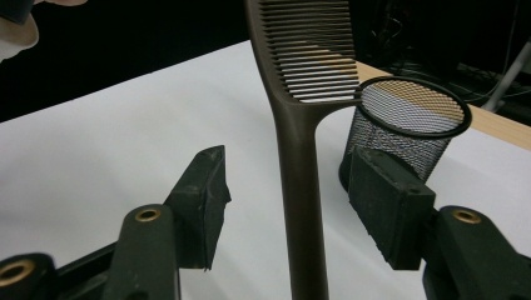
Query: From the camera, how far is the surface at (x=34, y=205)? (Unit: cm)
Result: Looks like 26.9cm.
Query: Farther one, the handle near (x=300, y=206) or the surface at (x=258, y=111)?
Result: The surface at (x=258, y=111) is further.
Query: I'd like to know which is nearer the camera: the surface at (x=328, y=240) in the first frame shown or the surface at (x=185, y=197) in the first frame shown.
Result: The surface at (x=185, y=197) in the first frame shown, I think.
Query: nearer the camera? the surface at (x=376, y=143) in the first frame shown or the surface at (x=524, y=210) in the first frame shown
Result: The closer one is the surface at (x=376, y=143) in the first frame shown.
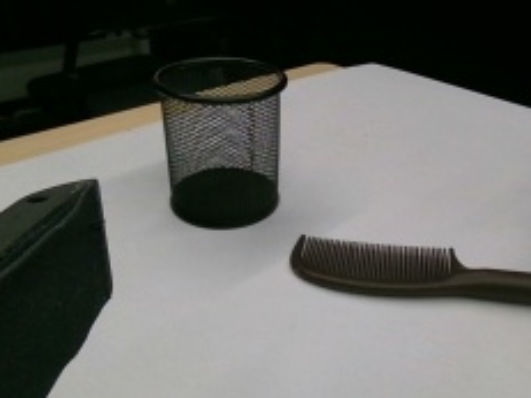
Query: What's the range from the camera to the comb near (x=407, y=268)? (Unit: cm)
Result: Roughly 31.3cm from the viewpoint.
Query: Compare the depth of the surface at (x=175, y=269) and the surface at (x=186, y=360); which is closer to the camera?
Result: The surface at (x=186, y=360), by the look of it.
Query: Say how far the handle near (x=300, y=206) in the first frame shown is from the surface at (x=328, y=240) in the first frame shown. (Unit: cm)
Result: approx 12.8cm
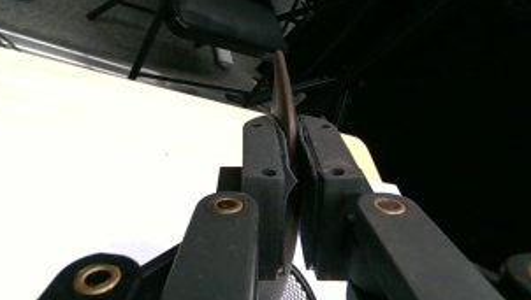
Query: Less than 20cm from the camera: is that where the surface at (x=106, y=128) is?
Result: No
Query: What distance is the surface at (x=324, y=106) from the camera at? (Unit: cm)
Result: I'd estimate 154.9cm.
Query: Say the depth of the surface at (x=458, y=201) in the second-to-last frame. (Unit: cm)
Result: Somewhere near 39.4cm.
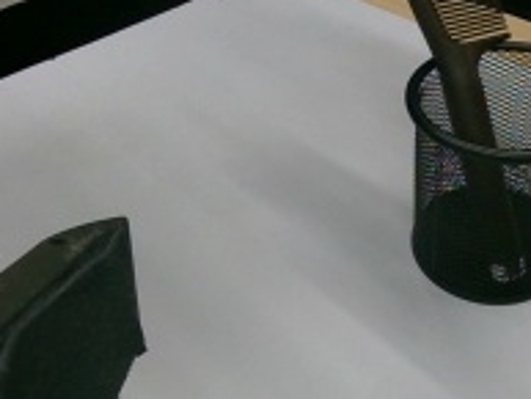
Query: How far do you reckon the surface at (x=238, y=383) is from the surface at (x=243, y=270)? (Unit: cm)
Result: Close to 6.8cm.
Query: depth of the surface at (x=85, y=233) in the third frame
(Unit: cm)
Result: The depth is 27.2cm.
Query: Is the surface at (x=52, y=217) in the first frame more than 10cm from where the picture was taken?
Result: Yes
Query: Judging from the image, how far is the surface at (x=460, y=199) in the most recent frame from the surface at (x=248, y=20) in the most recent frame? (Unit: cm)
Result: Somewhere around 34.8cm.
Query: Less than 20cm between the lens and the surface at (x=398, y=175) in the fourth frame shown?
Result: No
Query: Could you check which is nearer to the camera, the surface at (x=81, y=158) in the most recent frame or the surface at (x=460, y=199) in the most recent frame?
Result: Should be the surface at (x=460, y=199) in the most recent frame.
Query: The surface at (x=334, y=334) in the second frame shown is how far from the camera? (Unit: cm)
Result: Estimated at 27.2cm.
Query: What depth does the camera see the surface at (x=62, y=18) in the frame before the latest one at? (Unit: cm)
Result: I'd estimate 121.4cm.
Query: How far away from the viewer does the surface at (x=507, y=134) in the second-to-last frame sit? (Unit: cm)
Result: Around 110.6cm.
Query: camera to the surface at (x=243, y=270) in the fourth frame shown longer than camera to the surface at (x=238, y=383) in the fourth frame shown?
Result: Yes
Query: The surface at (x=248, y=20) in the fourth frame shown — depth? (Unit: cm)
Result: 54.3cm or so.
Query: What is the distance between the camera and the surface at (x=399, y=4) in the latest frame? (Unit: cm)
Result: It's 56.7cm away.
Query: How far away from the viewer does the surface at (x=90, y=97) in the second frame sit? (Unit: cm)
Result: I'd estimate 121.0cm.
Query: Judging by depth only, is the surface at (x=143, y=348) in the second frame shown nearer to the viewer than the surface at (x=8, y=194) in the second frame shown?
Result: Yes
